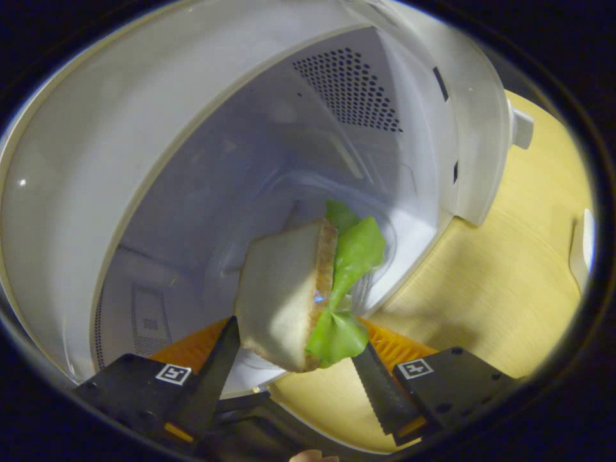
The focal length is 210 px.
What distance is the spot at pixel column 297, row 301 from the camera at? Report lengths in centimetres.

10.8 centimeters

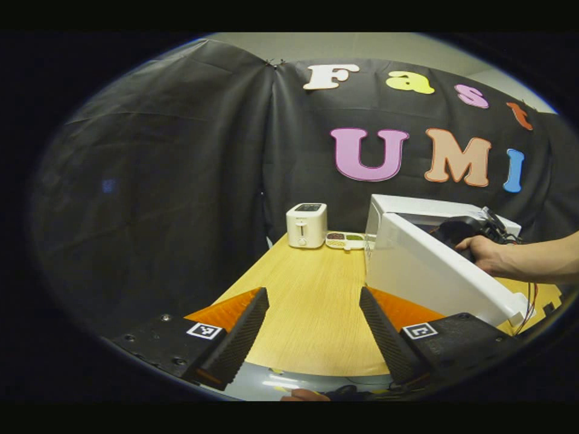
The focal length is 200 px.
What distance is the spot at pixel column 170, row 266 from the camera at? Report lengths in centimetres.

51.3 centimeters

